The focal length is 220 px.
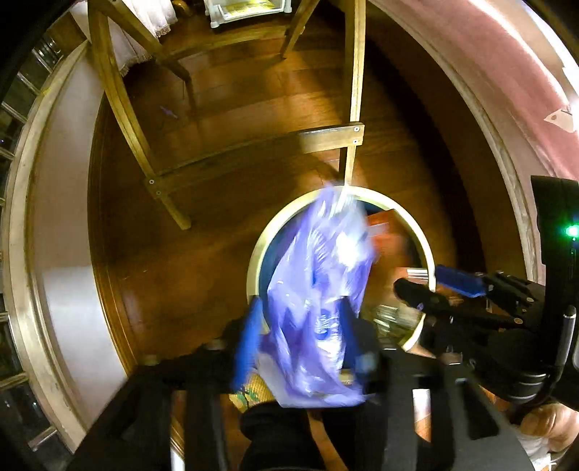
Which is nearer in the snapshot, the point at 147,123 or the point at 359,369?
the point at 359,369

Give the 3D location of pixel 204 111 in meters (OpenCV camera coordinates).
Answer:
(-0.262, -0.377, 0.506)

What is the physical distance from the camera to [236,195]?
47.3 centimetres

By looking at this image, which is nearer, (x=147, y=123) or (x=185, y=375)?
(x=185, y=375)

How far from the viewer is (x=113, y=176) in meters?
0.445

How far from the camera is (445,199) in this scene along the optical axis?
0.517 metres

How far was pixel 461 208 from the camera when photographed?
51.7cm

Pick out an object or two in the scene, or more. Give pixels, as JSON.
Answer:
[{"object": "purple plastic bag", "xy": [322, 290]}, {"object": "round bin", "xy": [259, 254]}]

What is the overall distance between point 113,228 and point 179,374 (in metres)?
0.582

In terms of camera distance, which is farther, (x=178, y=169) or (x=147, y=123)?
(x=147, y=123)

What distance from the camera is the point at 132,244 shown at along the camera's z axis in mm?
439

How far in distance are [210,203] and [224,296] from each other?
0.206 meters

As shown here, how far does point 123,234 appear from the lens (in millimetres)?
438

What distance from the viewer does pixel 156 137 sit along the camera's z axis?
0.484 m

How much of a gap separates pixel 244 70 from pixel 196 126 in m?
0.256

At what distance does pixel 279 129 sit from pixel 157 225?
386 mm

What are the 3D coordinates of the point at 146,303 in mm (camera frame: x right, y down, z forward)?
(-364, 138, 432)

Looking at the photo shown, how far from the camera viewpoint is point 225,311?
45.1 cm
